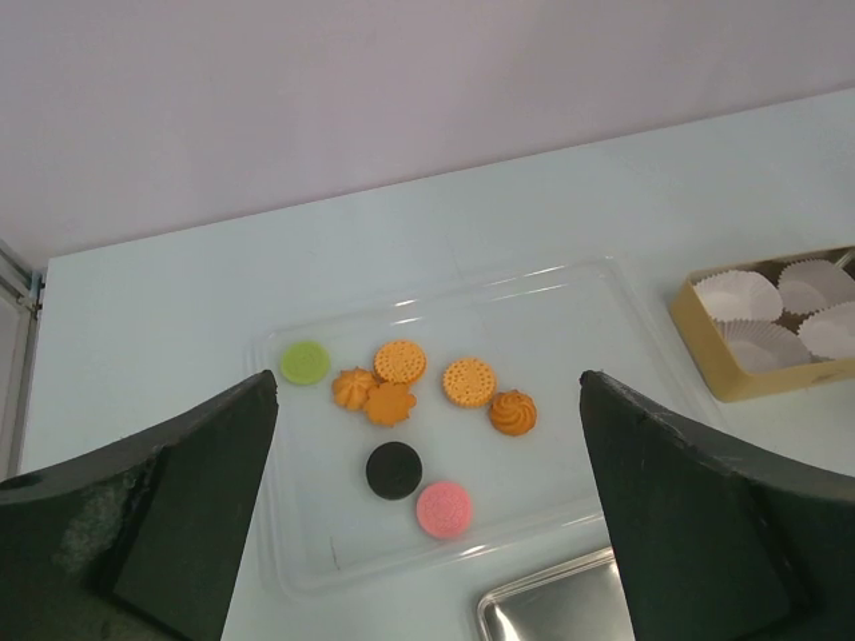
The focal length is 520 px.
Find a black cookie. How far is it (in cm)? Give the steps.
Location: (394, 470)
Opposite edges: (394, 442), (394, 500)
Size in pixels = 500 − 442 = 58 px
Physical size ≈ 4.6 cm
Depth = focal length × physical size ÷ size in pixels = 520 × 4.6 ÷ 58 = 41.2 cm
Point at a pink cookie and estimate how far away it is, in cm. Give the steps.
Location: (444, 508)
Opposite edges: (444, 481), (444, 540)
Size in pixels = 540 − 481 = 59 px
Physical size ≈ 4.4 cm
Depth = focal length × physical size ÷ size in pixels = 520 × 4.4 ÷ 59 = 38.8 cm
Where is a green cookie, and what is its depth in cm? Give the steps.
Location: (305, 362)
Opposite edges: (279, 362), (330, 362)
Size in pixels = 330 − 279 = 51 px
Physical size ≈ 4.7 cm
Depth = focal length × physical size ÷ size in pixels = 520 × 4.7 ÷ 51 = 47.9 cm
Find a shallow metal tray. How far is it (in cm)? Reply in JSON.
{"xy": [561, 608], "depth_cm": 37.9}
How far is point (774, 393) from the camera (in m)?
0.468
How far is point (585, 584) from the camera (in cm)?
38.8
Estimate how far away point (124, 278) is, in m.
0.551
